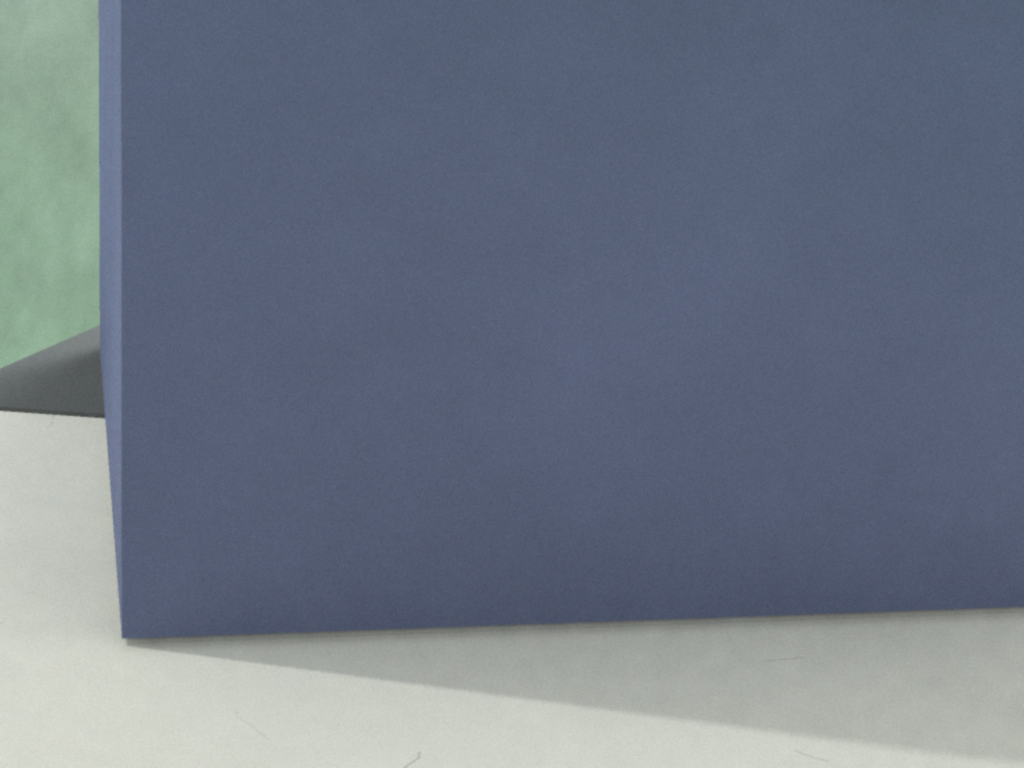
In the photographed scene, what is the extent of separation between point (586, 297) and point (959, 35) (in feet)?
0.37

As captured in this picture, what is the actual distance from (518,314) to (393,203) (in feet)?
0.13

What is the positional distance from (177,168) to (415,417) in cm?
8.1

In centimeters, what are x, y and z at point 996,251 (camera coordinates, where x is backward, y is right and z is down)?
(-47.5, 12.2, -3.3)

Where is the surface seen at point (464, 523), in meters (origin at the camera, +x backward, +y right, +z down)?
(-0.458, -0.012, 0.034)

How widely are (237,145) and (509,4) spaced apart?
0.07m

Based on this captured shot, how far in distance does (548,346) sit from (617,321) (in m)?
0.02

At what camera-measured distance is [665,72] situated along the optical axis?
44.7 centimetres

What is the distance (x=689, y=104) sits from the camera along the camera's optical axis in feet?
1.48

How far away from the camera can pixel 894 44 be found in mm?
458

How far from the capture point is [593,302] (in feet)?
1.49

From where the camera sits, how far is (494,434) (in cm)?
45.5

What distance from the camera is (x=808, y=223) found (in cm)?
46.3

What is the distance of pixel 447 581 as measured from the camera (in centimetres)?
46.0

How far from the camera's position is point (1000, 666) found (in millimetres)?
455

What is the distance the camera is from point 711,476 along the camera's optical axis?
1.542 feet

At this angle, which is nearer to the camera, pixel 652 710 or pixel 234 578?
pixel 652 710

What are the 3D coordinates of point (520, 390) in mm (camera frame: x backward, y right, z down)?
(-455, 2, 2)

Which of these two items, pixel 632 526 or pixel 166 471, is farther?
pixel 632 526

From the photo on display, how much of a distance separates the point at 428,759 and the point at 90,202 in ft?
3.10

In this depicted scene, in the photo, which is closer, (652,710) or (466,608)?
(652,710)
